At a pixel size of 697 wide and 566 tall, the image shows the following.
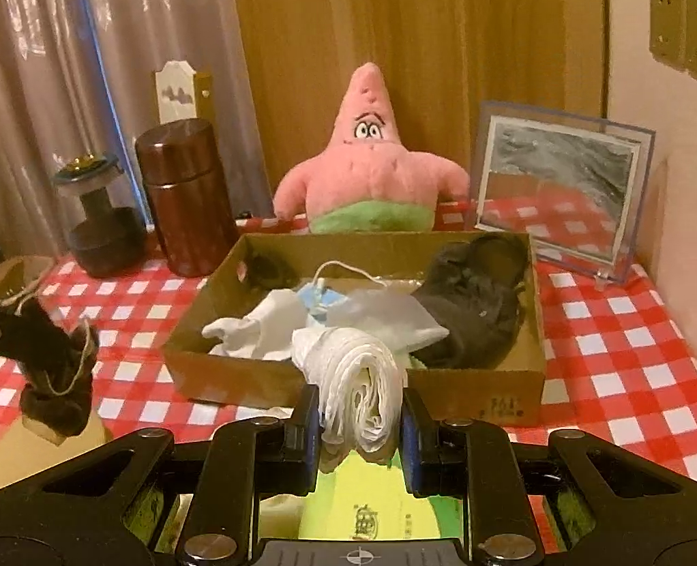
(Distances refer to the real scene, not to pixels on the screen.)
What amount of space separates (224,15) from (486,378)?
56.20 inches

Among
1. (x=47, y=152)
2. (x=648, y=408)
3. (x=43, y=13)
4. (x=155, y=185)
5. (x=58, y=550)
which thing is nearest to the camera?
(x=58, y=550)

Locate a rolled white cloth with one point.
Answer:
[361, 386]

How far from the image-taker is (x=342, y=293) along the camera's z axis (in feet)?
1.93

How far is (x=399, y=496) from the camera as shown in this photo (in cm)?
27.6

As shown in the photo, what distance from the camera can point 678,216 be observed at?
0.46 m

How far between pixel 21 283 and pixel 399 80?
1873 millimetres

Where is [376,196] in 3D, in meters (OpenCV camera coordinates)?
(0.032, -0.101, 0.586)

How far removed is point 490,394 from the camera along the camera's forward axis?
1.259ft

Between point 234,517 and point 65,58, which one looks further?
point 65,58

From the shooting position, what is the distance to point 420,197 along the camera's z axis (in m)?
0.60

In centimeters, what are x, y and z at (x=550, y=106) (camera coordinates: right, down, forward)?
(28.4, -24.8, 64.7)

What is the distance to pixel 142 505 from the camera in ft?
0.22

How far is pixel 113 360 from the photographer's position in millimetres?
549

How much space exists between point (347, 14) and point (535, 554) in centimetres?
67.5

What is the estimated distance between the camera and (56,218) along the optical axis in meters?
1.86

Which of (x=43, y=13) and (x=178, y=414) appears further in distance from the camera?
(x=43, y=13)

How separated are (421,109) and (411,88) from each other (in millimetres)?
33
